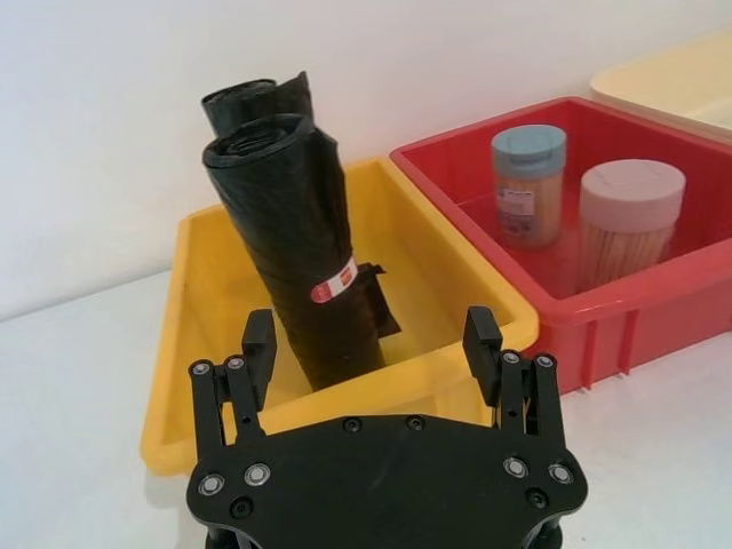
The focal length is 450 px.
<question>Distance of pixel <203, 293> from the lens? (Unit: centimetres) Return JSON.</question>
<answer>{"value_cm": 36.6}</answer>
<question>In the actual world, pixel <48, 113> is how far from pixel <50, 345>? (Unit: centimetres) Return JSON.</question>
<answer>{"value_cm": 20.7}</answer>
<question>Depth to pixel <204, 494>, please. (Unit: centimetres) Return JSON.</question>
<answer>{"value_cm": 10.7}</answer>
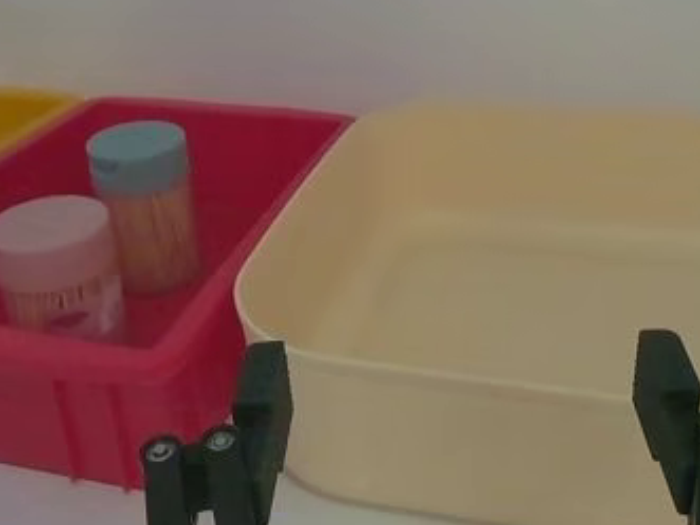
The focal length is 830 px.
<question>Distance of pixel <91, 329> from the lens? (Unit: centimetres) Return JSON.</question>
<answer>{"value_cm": 36.3}</answer>
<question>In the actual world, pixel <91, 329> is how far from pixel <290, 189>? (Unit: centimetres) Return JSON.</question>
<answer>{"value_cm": 10.6}</answer>
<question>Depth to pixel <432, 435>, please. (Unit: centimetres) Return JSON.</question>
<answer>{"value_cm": 29.0}</answer>
